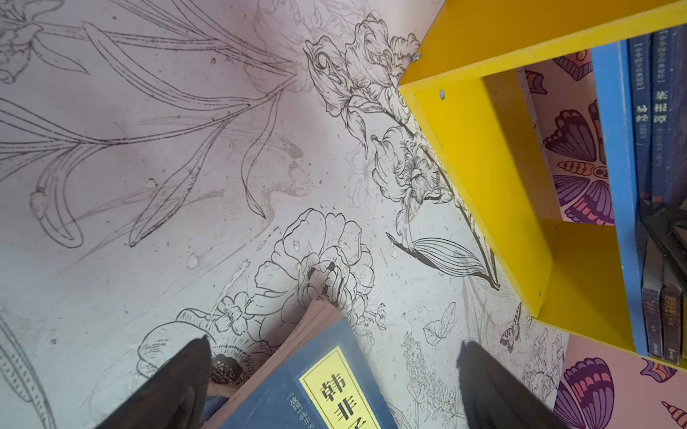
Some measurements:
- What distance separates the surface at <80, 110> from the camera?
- 12.1 cm.
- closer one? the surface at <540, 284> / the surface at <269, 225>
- The surface at <269, 225>.
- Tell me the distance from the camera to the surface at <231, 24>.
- 15.9 cm.
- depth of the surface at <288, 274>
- 20.0 cm.
